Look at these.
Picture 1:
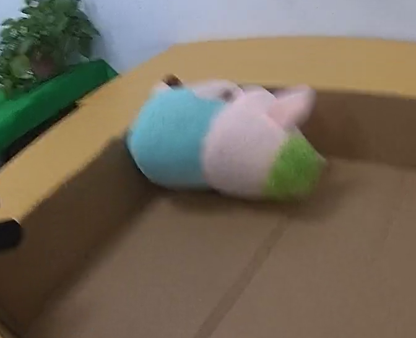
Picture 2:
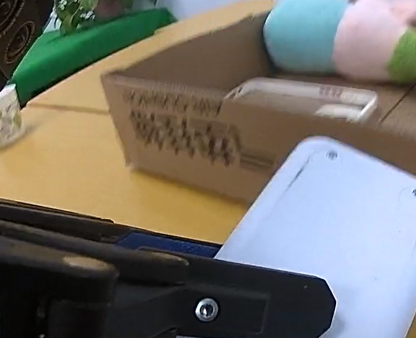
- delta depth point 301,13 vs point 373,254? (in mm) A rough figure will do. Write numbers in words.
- Two hundred seventy-nine millimetres.
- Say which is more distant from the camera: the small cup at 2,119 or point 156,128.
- The small cup at 2,119.
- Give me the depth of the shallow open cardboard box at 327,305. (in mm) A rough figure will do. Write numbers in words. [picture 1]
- Two hundred forty-two millimetres.
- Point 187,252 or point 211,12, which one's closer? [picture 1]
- Point 187,252.
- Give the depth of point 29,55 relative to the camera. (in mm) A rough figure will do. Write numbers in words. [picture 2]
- One thousand two hundred sixty-seven millimetres.
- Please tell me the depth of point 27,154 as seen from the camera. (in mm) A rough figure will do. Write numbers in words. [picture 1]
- Seven hundred one millimetres.
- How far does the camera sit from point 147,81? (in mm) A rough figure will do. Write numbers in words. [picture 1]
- Eight hundred forty-two millimetres.
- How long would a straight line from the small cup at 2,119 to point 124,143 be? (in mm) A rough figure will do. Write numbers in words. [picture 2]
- Two hundred ninety-one millimetres.
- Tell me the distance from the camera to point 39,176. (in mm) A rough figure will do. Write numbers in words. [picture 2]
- Three hundred eighty-five millimetres.
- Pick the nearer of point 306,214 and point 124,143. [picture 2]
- Point 306,214.
